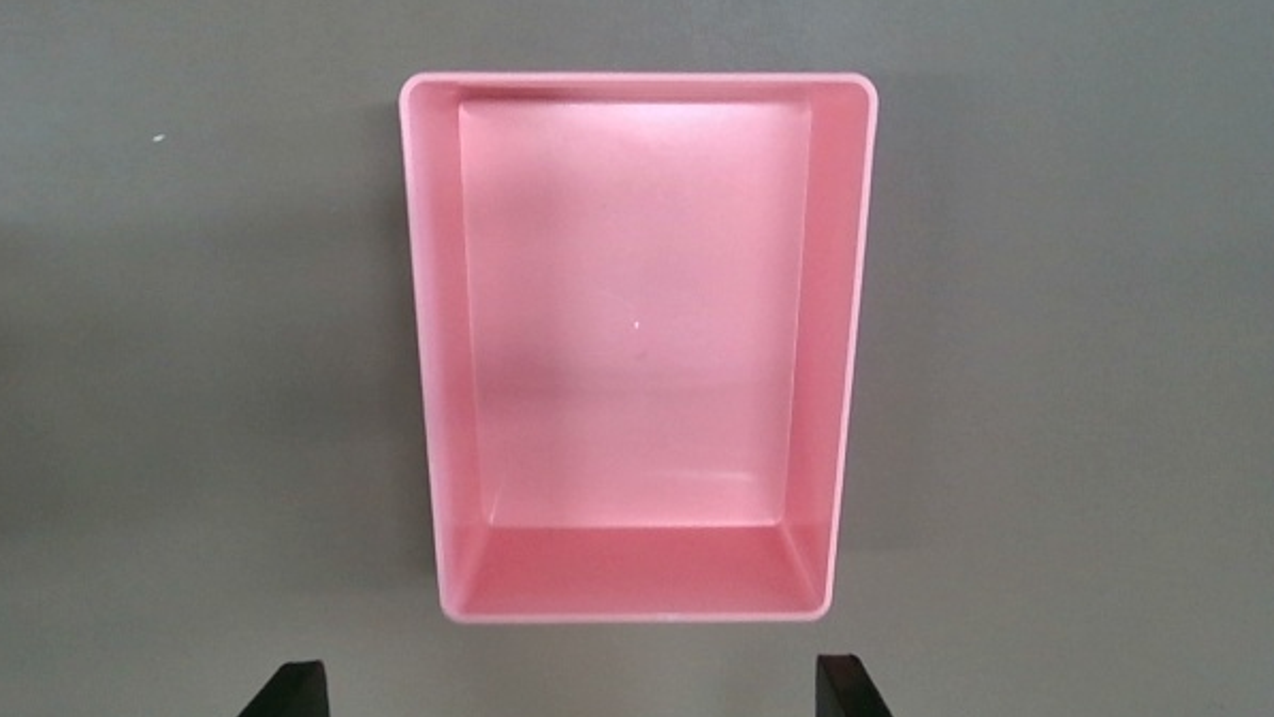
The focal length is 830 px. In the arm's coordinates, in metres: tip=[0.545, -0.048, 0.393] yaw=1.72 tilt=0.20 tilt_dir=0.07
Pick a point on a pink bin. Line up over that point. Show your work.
Pink bin: at (639, 244)
Going straight down, the gripper lands at: (614, 273)
Offset right in the picture ≈ 0.016 m
Offset up in the picture ≈ 0.019 m
Picture right, in the arm's axes = (cos(yaw), sin(yaw)) = (cos(1.72), sin(1.72)) = (-0.149, 0.989)
Picture up, in the arm's axes = (-sin(yaw), cos(yaw)) = (-0.989, -0.149)
Move = offset right × picture right + offset up × picture up = 0.016 × (-0.149, 0.989) + 0.019 × (-0.989, -0.149) = (-0.021, 0.013) m
Goal = tip + move = (0.545, -0.048) + (-0.021, 0.013) = (0.524, -0.035) m
Distance to move = √((-0.021)² + 0.013²) = 0.025 m
Lined up to begin with (within 0.02 m)? 0.025 ≥ 0.02, so no
